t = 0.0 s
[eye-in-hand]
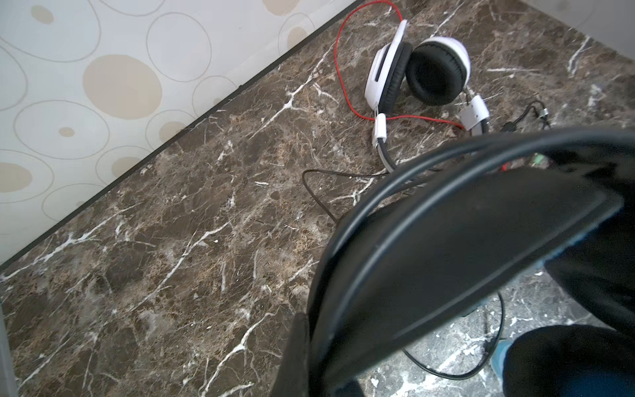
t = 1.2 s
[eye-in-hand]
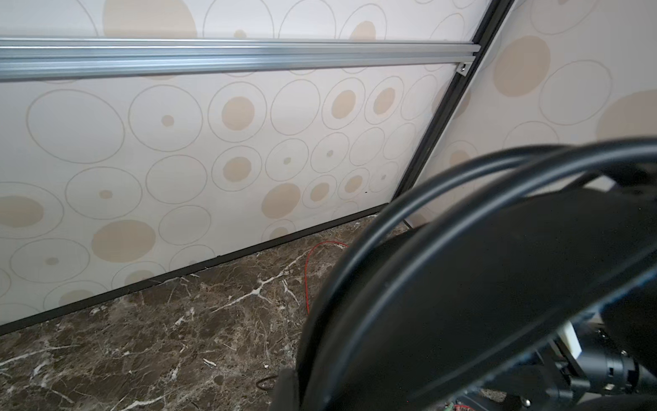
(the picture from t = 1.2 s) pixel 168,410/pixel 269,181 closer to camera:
pixel 168,410
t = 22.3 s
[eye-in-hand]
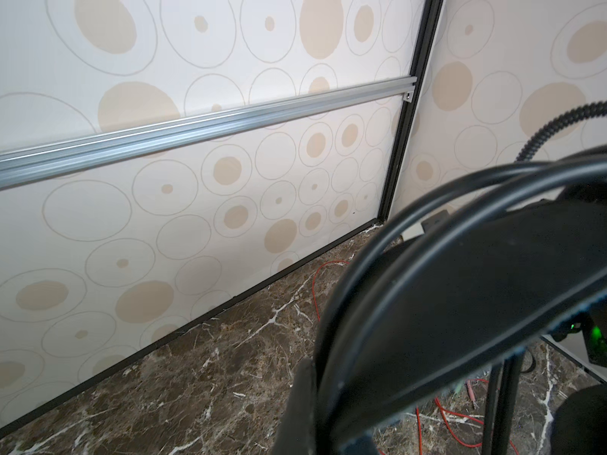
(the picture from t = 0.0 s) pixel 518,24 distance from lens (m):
0.43
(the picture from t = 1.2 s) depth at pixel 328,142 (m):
0.64
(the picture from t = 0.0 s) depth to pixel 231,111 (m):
0.45
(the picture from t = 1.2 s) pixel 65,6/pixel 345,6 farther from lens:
pixel 345,6
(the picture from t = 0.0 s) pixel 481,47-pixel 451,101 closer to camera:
pixel 451,101
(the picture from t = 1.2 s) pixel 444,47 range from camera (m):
0.61
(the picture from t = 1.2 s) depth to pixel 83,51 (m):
0.30
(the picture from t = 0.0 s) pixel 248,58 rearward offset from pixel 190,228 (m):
0.08
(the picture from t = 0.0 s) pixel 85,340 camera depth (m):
0.35
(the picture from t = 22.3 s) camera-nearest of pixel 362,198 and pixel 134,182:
pixel 134,182
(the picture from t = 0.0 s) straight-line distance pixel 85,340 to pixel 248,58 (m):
0.55
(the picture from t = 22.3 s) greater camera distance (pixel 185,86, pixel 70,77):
pixel 185,86
